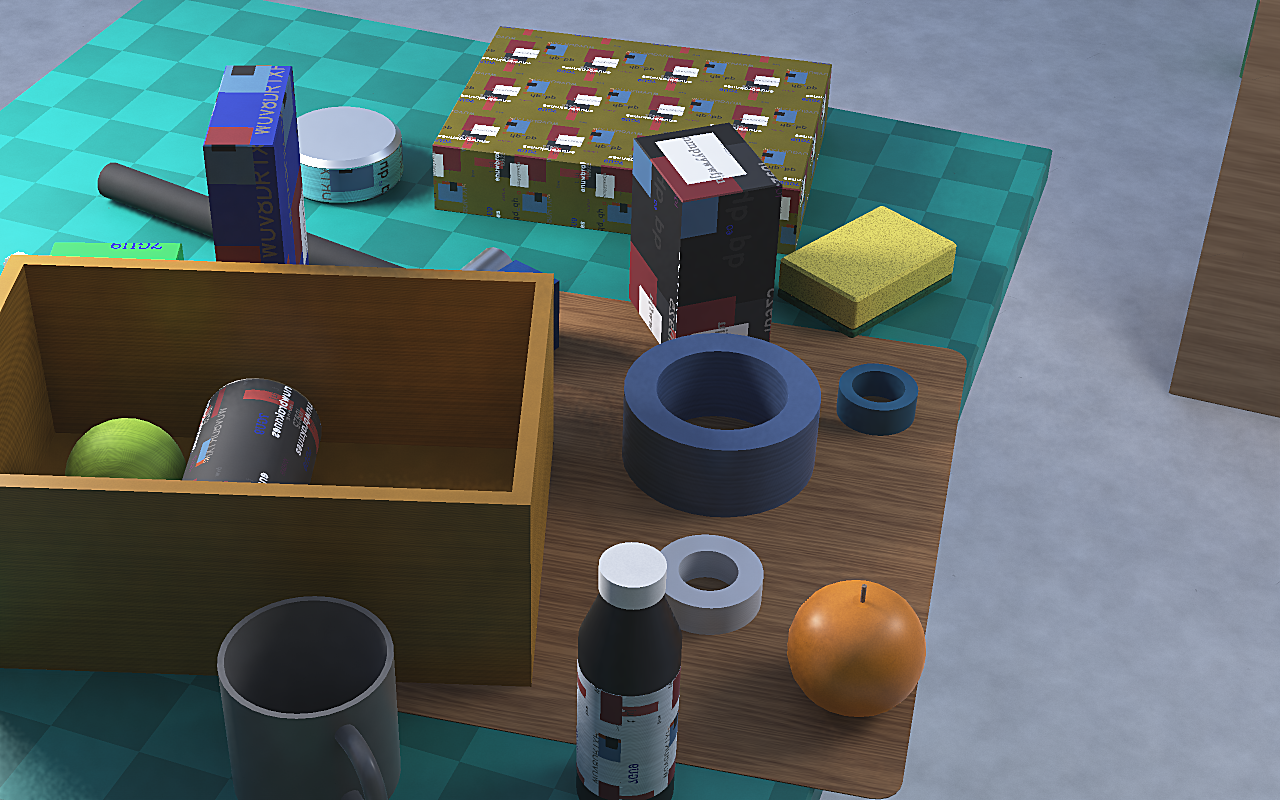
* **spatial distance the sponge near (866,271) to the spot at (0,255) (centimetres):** 57.1
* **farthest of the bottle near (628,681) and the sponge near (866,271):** sponge
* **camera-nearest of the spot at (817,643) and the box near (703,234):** spot at (817,643)
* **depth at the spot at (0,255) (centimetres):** 131.8
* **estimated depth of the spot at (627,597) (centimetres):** 86.6
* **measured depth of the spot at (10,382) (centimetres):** 107.7
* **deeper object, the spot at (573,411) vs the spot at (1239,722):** spot at (1239,722)
